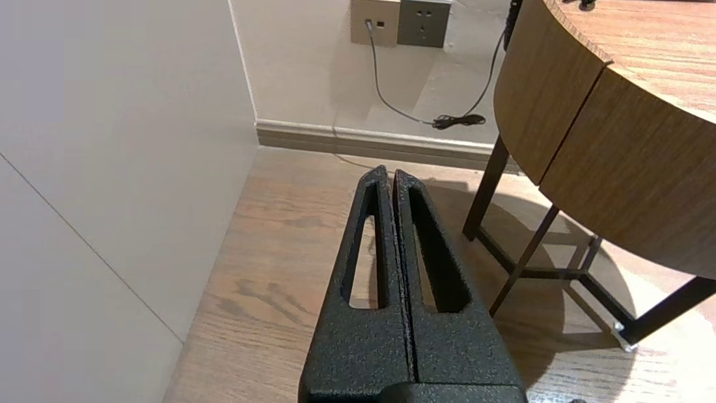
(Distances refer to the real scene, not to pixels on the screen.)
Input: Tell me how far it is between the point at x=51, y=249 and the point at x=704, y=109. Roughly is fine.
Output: about 59 cm
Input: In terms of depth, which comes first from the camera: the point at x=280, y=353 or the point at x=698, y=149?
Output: the point at x=698, y=149
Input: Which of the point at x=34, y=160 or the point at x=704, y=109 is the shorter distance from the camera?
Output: the point at x=704, y=109
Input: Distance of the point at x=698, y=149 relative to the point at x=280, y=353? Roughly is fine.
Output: about 66 cm
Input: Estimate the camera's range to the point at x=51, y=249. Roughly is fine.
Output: about 43 cm
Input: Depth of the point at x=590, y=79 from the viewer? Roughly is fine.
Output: about 34 cm
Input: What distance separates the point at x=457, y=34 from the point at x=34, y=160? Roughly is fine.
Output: about 66 cm
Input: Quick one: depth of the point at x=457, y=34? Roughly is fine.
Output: about 76 cm
